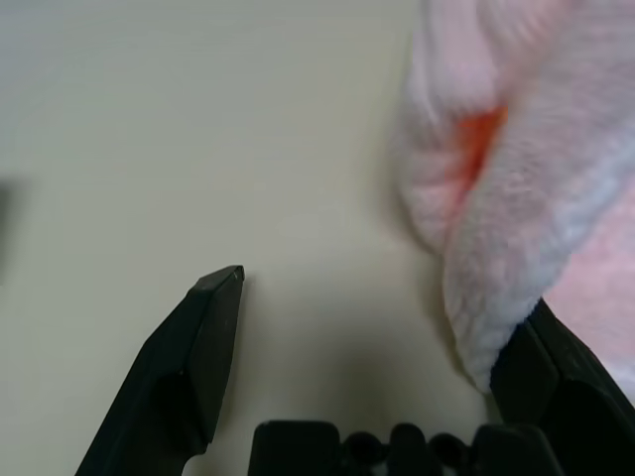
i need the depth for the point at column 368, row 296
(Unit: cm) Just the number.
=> 12.9
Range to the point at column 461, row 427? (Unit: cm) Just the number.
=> 10.4
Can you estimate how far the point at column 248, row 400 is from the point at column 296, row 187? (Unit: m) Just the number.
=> 0.082
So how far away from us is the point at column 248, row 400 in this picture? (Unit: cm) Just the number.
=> 11.7
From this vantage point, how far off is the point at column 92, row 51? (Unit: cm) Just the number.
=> 24.6
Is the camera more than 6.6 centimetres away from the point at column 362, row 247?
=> Yes
